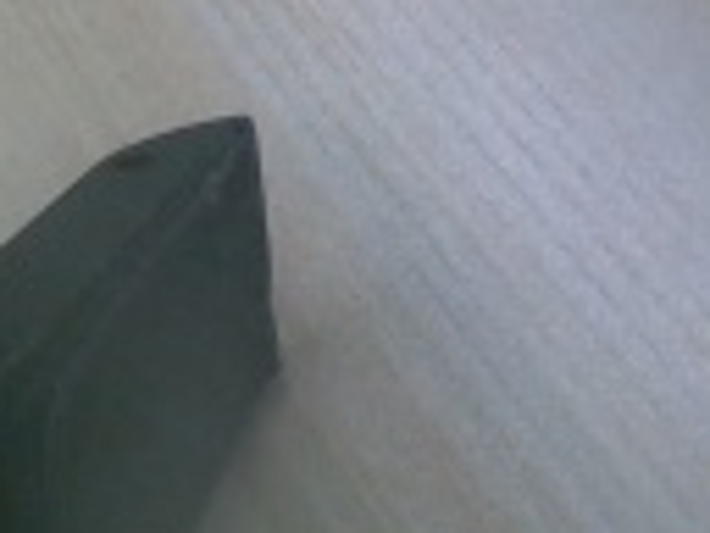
### distance camera the spot at pixel (246, 19)
Maybe 12.4 centimeters.

### How far back from the lens is the spot at pixel (452, 8)?
11.9 centimeters.

### From where this photo was taken, how far away is the spot at pixel (396, 263)?
Approximately 11.0 centimeters.

### Could you estimate how far the spot at pixel (124, 219) is from the camera?
The depth is 7.8 centimeters.

### What's the depth to the spot at pixel (330, 174)?
Close to 11.5 centimeters.

### Range to the spot at pixel (130, 8)?
It's about 12.7 centimeters away.

### How far from the camera would you say the spot at pixel (624, 441) is?
10.0 centimeters or so.

